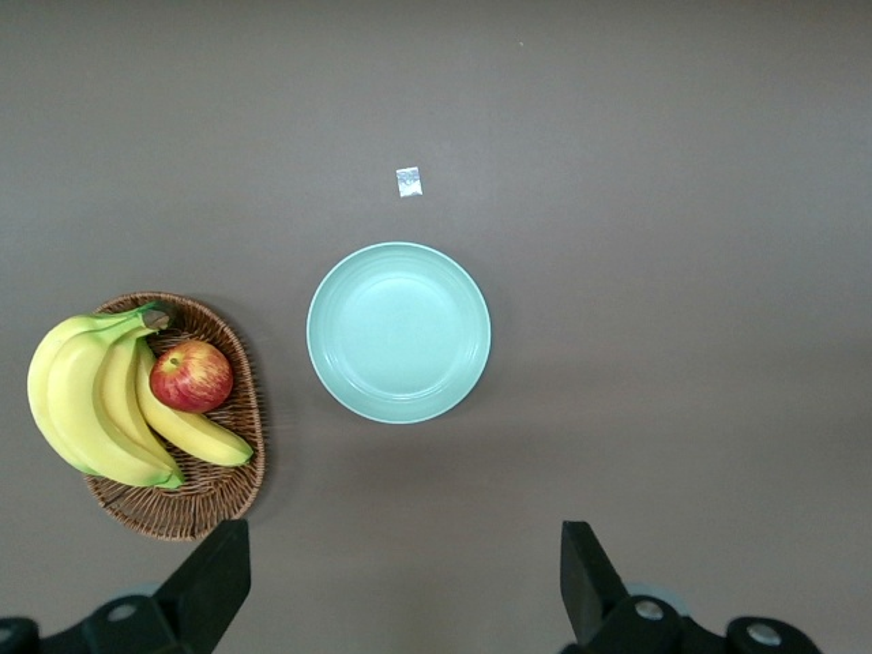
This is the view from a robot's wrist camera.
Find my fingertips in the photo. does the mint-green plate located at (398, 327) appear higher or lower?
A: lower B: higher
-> B
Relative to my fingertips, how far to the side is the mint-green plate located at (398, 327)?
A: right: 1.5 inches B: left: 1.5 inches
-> B
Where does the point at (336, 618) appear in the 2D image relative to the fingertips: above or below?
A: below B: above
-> A
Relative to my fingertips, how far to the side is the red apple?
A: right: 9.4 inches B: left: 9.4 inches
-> B
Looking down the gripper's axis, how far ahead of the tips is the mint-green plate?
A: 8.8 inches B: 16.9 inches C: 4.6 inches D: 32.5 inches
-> B
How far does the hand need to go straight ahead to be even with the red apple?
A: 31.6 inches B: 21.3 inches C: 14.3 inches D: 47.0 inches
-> C
